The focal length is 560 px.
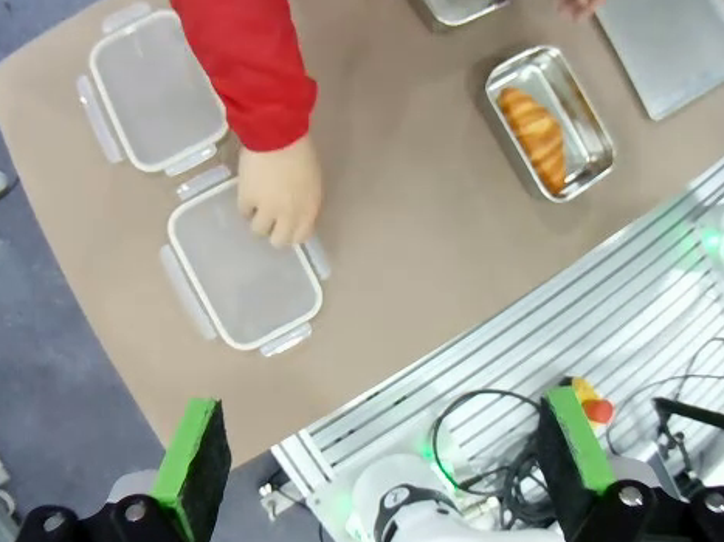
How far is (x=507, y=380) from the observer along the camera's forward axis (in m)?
0.859

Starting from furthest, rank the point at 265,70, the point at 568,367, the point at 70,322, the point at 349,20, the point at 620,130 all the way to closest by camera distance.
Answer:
the point at 70,322 → the point at 568,367 → the point at 620,130 → the point at 349,20 → the point at 265,70

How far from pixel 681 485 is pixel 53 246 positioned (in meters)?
1.106

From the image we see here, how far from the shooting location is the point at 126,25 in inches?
23.98

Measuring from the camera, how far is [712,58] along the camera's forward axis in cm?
76.4

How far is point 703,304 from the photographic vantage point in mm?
928

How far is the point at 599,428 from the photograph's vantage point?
2.901 feet

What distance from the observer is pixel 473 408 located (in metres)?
0.844

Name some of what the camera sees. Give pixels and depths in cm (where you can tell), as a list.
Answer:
- metal airtight container (588, 104): 66.3 cm
- clear lid (241, 274)

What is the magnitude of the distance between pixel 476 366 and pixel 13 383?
1.267 metres

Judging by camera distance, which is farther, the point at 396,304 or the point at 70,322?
the point at 70,322

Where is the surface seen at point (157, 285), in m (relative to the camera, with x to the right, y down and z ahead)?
(-0.241, 0.018, 0.633)

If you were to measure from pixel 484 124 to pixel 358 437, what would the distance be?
485 millimetres

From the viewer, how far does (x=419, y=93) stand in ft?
2.228

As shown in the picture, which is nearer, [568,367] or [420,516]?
[420,516]

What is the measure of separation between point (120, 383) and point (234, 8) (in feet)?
3.991

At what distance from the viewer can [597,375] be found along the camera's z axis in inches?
35.04

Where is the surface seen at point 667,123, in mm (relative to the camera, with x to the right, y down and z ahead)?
(464, -223, 748)
